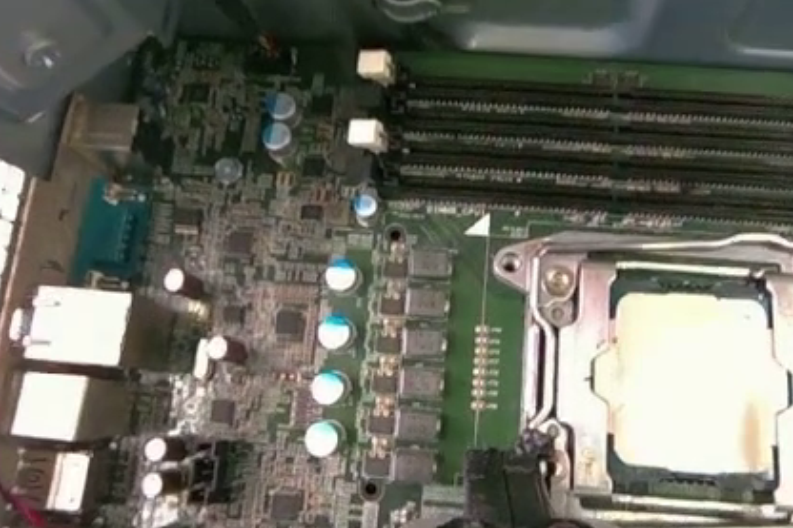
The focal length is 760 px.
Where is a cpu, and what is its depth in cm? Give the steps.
Pixel: (689, 376)
Edges: (591, 381), (784, 385)
Apparent size = √((784 - 591)² + (385 - 381)²) = 193 px
Real size ≈ 4.9 cm
Distance from the camera = focal length × real size / apparent size = 760 × 4.9 / 193 = 19.3 cm
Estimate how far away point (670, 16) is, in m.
0.206
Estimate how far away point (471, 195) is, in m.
0.214
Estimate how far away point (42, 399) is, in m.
0.173
